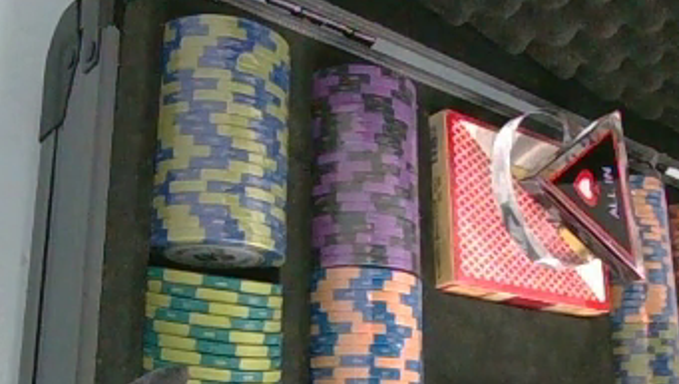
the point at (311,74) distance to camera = 28.0 centimetres.
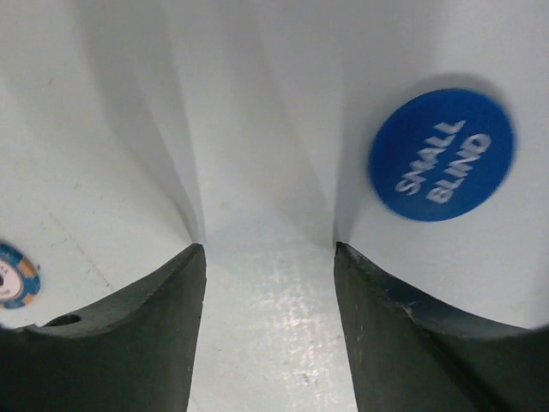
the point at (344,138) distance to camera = 12.6 centimetres.
